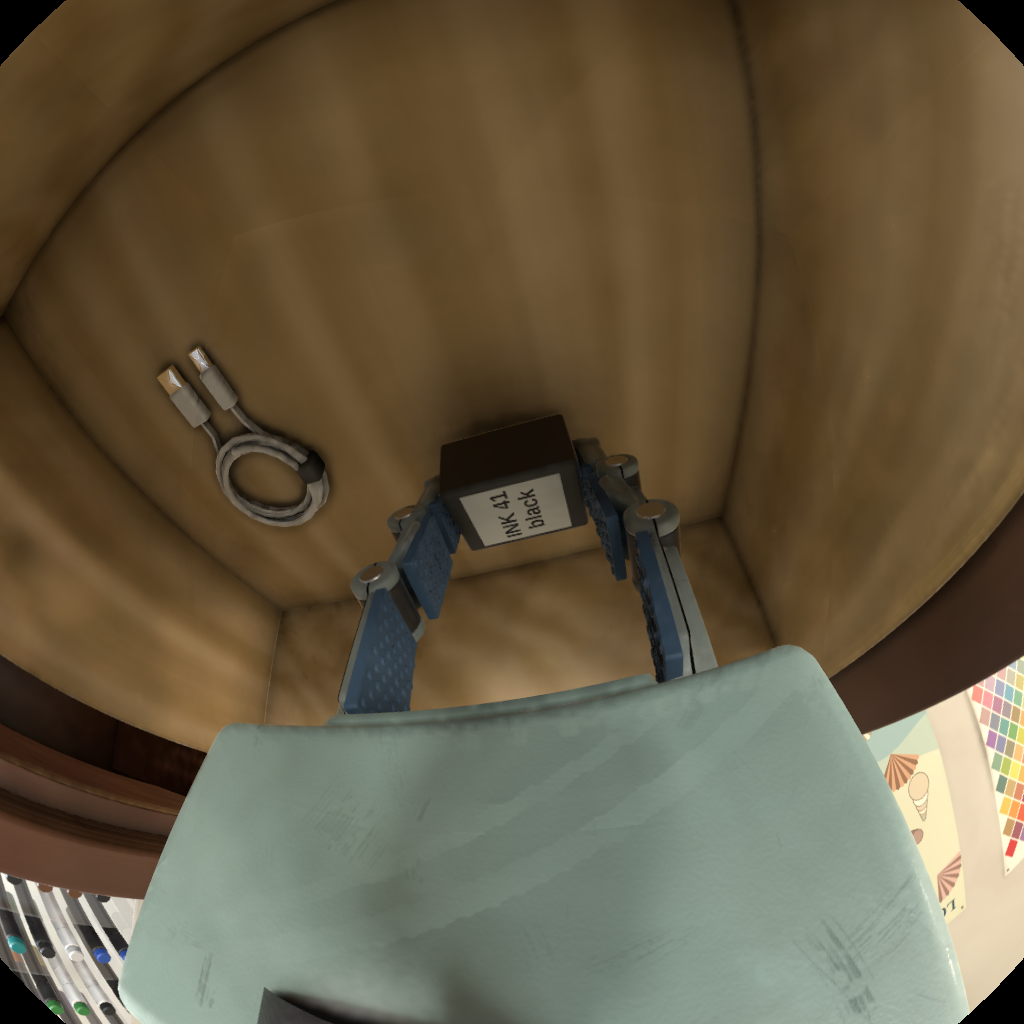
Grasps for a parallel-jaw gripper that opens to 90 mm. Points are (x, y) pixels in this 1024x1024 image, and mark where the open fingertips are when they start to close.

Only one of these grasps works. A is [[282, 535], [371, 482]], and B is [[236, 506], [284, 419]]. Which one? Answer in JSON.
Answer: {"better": "B", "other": "slips"}

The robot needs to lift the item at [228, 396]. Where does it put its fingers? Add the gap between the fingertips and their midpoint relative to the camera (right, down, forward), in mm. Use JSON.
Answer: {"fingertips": [[213, 489], [286, 413]], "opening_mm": 87, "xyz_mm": [-148, -31, 192]}

